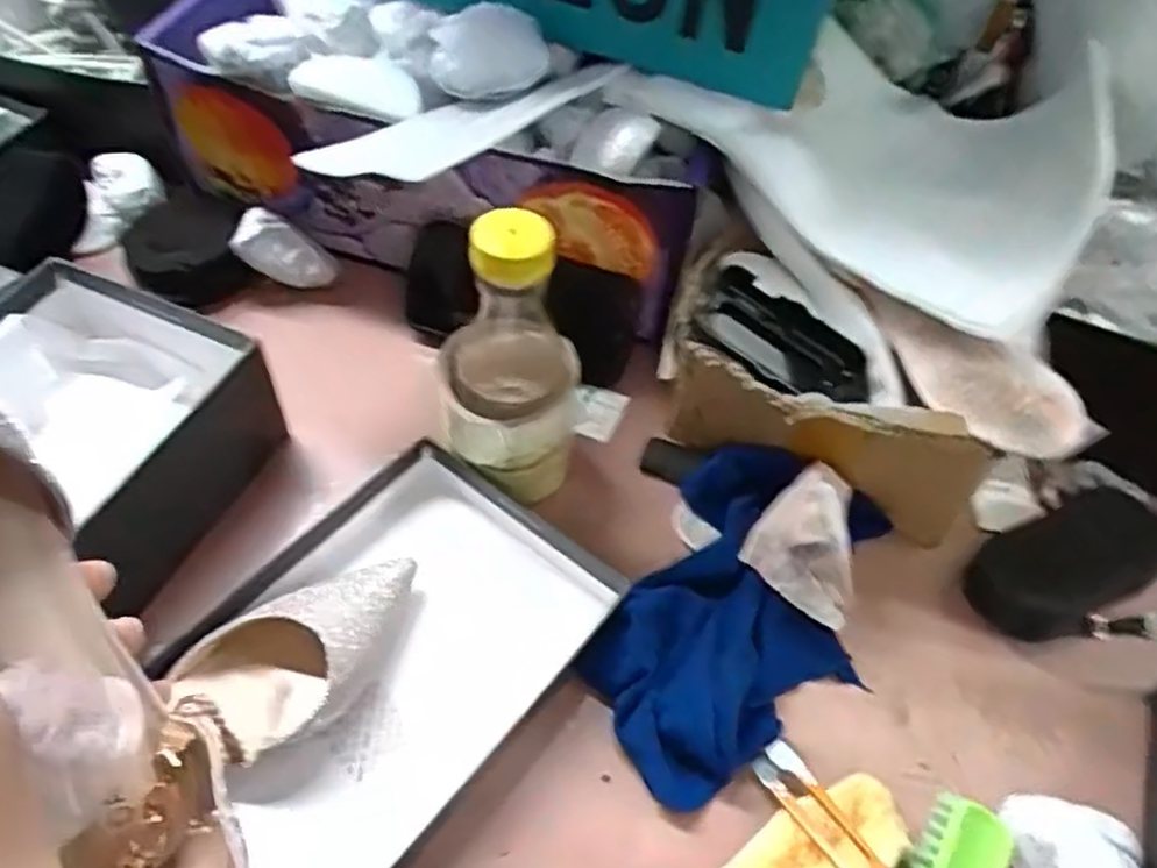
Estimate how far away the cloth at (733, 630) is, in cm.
48.6
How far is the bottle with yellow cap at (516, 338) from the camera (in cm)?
49.8
